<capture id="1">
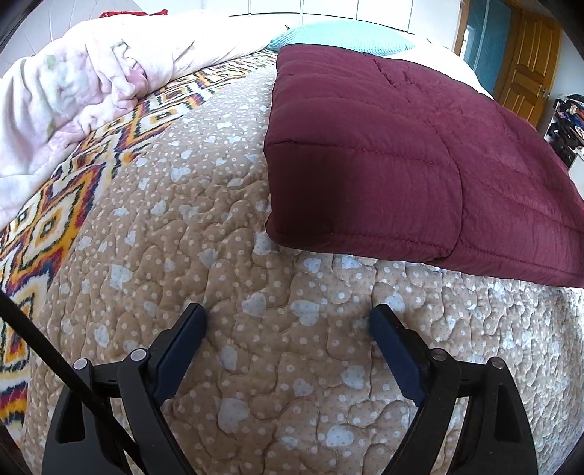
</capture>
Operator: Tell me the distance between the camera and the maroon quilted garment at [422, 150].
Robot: 3.7 in
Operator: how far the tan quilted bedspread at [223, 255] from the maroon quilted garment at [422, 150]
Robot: 4.7 in
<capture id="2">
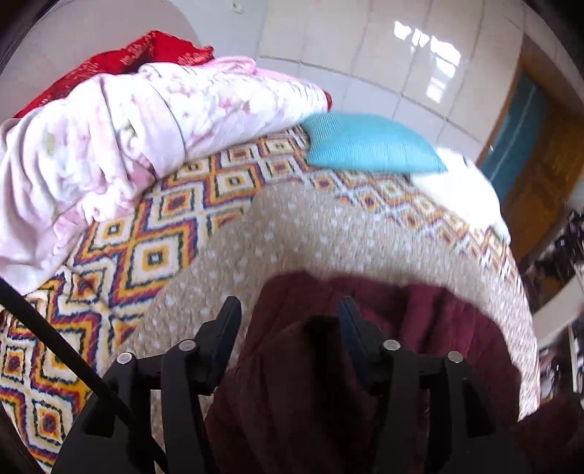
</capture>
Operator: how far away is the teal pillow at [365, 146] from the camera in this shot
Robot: 21.2 in
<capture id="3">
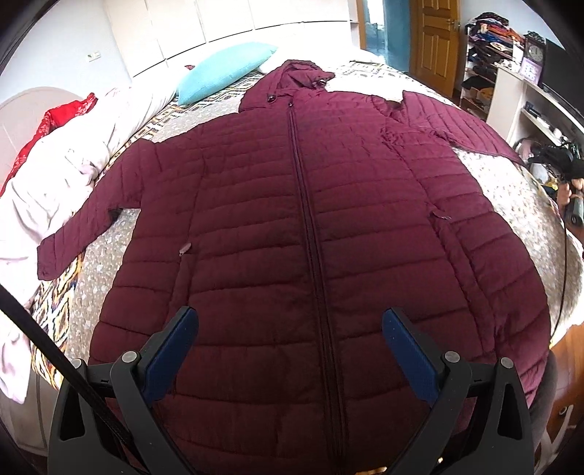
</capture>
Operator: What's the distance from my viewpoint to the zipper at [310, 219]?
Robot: 8.8 in
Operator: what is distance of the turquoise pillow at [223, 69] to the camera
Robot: 24.3 in
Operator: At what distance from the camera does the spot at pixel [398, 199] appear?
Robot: 8.6 in
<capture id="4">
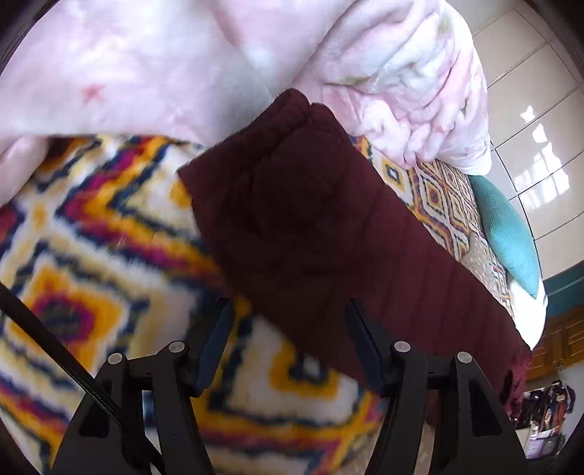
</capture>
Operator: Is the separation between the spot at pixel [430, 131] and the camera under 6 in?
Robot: no
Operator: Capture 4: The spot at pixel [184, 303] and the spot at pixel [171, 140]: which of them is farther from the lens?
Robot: the spot at pixel [171, 140]
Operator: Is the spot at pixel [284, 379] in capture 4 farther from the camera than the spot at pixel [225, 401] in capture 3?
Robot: no
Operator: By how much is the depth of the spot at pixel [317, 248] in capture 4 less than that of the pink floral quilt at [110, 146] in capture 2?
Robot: 5.2 in
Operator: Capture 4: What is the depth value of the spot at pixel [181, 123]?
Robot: 4.7 in
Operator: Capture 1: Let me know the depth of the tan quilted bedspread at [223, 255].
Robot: 5.0 in
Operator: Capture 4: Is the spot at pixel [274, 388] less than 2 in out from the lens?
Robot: no
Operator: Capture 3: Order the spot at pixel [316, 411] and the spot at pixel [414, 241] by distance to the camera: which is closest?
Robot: the spot at pixel [316, 411]
